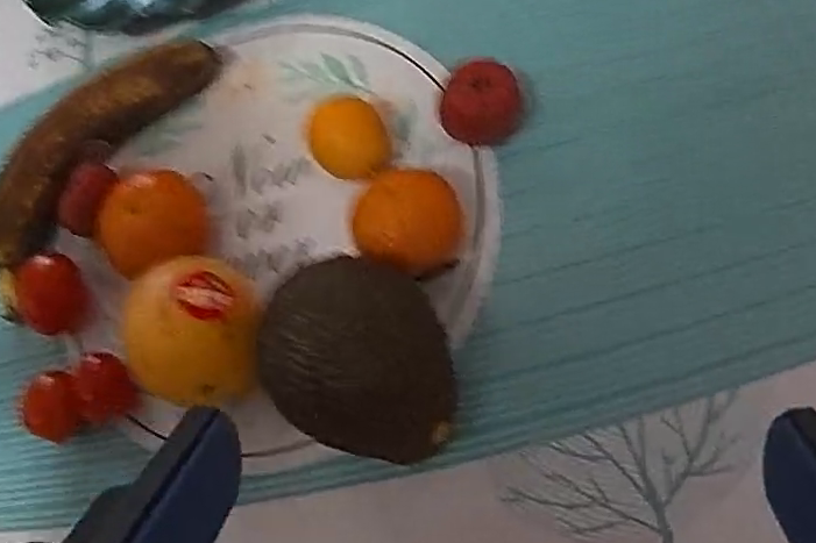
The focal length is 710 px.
Input: To bring the dark avocado horizontally closer to the yellow stickered fruit @ (190, 330), is moving it leftward in the image the wrong way?
Output: no
Input: Between the claim that the yellow stickered fruit @ (190, 330) is further left than the dark avocado and the claim that the dark avocado is further left than the yellow stickered fruit @ (190, 330), which is correct, the first claim or the second claim?
Output: the first claim
Input: Sweeping a ruler's edge bottom-to-top across the picture, which object does it meet first, the brown banana or the dark avocado?
Output: the dark avocado
